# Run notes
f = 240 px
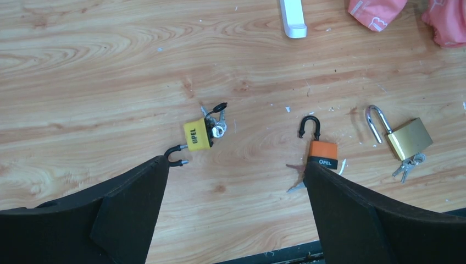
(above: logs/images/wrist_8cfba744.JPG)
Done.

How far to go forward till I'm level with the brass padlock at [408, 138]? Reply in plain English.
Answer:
6.9 inches or so.
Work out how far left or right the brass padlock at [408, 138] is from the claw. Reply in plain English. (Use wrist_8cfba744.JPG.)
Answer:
I'd say 11.5 inches right.
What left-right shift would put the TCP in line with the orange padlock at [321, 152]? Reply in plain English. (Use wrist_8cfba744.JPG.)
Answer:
Something like 5.3 inches right.
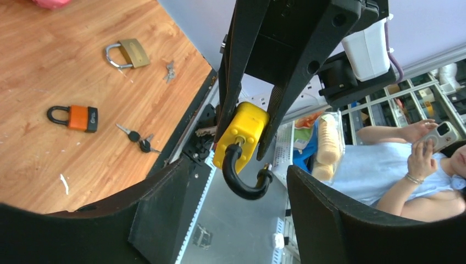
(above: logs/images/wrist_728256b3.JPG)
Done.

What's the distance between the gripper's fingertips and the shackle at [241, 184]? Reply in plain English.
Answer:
Around 0.8 inches, I'd say.
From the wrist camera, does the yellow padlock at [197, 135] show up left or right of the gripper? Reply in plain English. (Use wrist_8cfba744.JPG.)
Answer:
For the yellow padlock at [197, 135], it's left.
